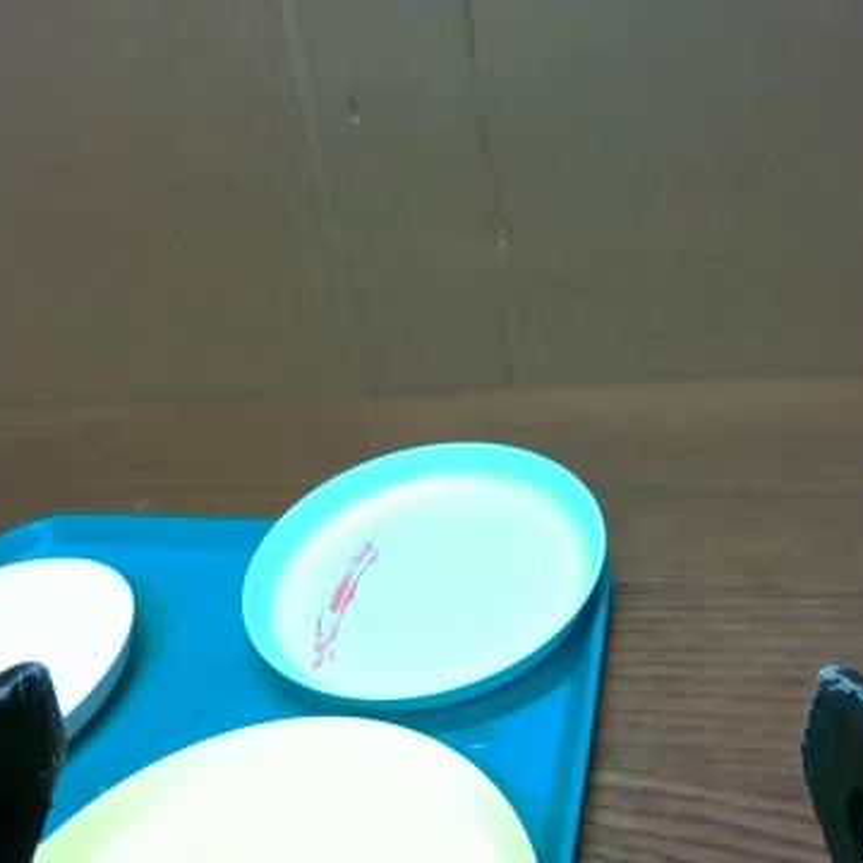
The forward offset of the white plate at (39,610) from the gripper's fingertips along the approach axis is 29 centimeters.
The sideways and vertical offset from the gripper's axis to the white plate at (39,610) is 22 centimeters to the left and 21 centimeters down.
